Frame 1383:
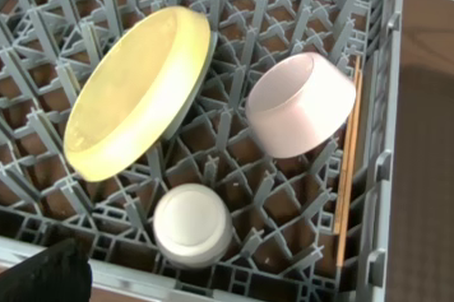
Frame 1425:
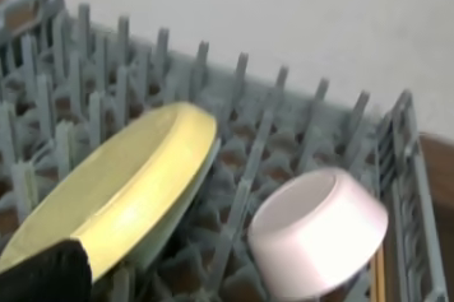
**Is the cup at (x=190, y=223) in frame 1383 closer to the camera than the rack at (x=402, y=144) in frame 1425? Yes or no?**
Yes

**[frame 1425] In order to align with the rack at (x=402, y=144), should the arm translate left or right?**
Right

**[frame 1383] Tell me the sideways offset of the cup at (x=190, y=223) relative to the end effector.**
Left 6.8 centimeters

